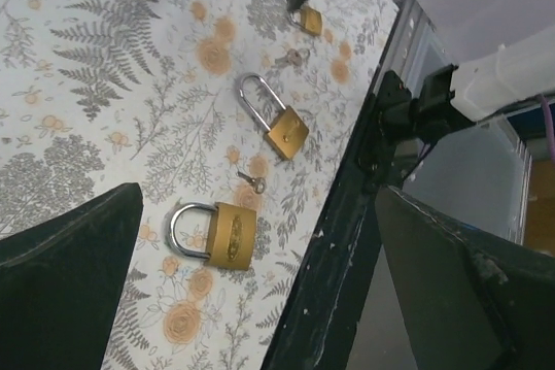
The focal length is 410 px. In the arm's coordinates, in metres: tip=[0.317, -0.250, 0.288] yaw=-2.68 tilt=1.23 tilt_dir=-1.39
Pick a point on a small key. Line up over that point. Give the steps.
Small key: at (257, 182)
Where the gripper would land: (74, 225)
Error right in the image: about 0.198 m
Error up in the image: about 0.059 m
Image right, in the arm's axes = (cos(yaw), sin(yaw)) = (cos(-2.68), sin(-2.68)) = (-0.895, -0.445)
Image up, in the arm's axes = (-sin(yaw), cos(yaw)) = (0.445, -0.895)
Move = error right * image right + error up * image up = 0.198 * (-0.895, -0.445) + 0.059 * (0.445, -0.895) = (-0.151, -0.141) m
New position = tip + move = (0.317, -0.250) + (-0.151, -0.141) = (0.166, -0.391) m
Length of the move = sqrt((-0.151)^2 + (-0.141)^2) = 0.207 m
Lined up already (within 0.02 m)? 0.207 >= 0.02, so no
